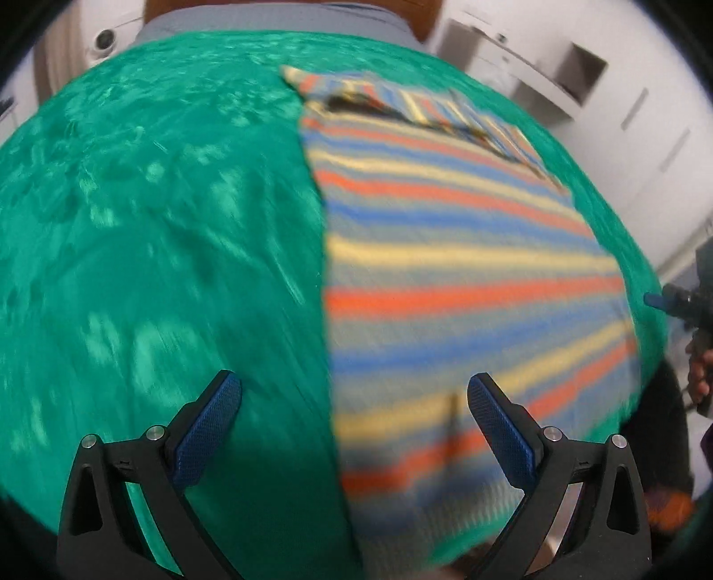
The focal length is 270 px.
| measured depth of the point at [364, 232] | 15 cm |
| depth at the point at [443, 272] | 16 cm |
| the point at [405, 77] vs the point at [325, 529] nearer | the point at [325, 529] |
| spatial distance the point at [140, 230] to the point at [333, 214] | 11 cm |
| depth reading for the point at [333, 214] | 15 cm |
| the point at [140, 230] or the point at [385, 187] farther away | the point at [385, 187] |
